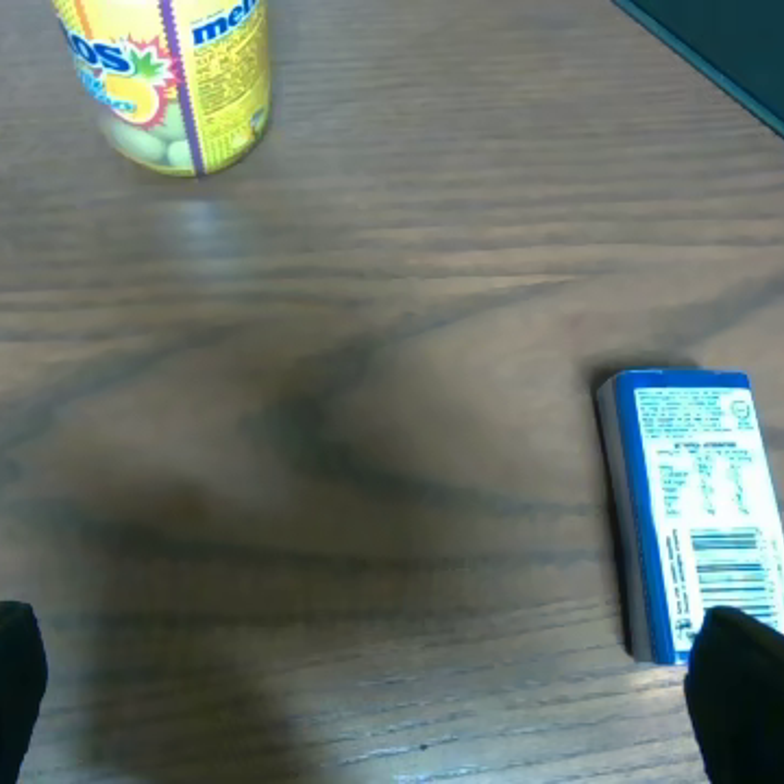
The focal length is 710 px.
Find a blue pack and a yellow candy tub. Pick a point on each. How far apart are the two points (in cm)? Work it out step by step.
Blue pack: at (700, 506), depth ≈ 18.1 cm
Yellow candy tub: at (170, 79), depth ≈ 18.7 cm
Difference in the image plane ≈ 17.8 cm
Depth difference = 18.7 - 18.1 = 0.6 cm
Straight-line distance = sqrt(difference in the image plane^2 + depth difference^2) = sqrt(17.8^2 + 0.6^2) = 17.8 cm
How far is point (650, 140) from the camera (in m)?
0.25
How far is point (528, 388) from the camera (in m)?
0.21
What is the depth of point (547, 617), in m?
0.19
